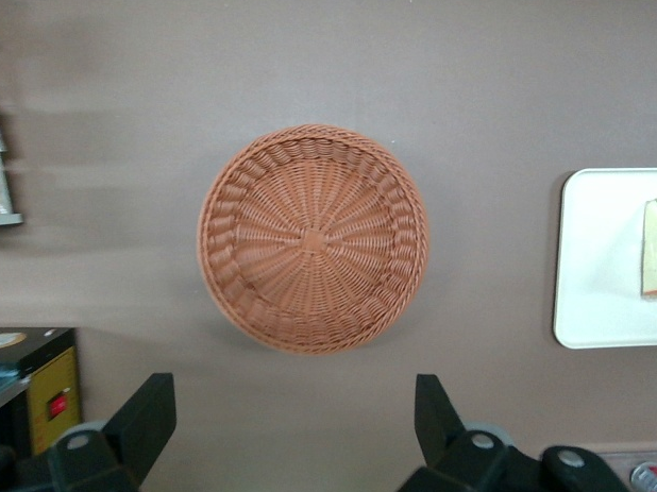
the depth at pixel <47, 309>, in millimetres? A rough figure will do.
About 564 millimeters
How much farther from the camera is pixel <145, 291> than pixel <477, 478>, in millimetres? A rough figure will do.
About 481 millimeters
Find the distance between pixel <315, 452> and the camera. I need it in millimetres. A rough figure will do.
About 617 millimeters
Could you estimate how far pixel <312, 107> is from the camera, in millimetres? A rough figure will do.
About 550 millimeters
